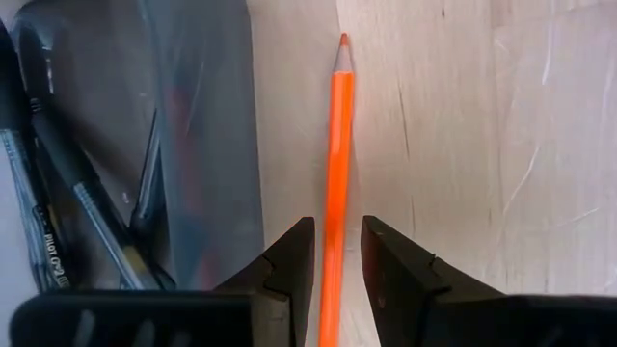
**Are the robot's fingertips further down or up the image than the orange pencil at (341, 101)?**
down

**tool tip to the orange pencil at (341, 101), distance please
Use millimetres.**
44 millimetres

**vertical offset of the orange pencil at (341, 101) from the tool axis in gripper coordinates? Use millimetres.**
43 millimetres up

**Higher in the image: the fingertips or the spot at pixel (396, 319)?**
the fingertips

